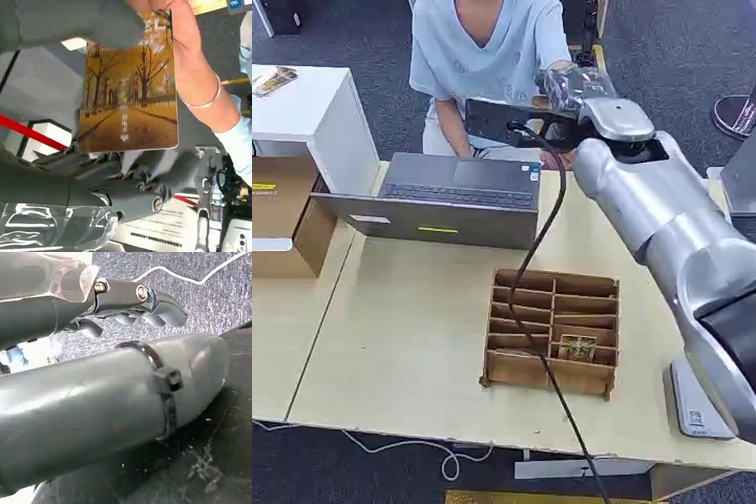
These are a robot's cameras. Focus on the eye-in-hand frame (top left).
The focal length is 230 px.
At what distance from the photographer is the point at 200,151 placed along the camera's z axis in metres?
3.672

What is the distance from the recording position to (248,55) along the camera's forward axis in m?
0.735

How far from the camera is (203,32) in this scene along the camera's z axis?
147.6 cm

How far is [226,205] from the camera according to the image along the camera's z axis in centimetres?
171.6

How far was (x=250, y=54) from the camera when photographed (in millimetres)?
722
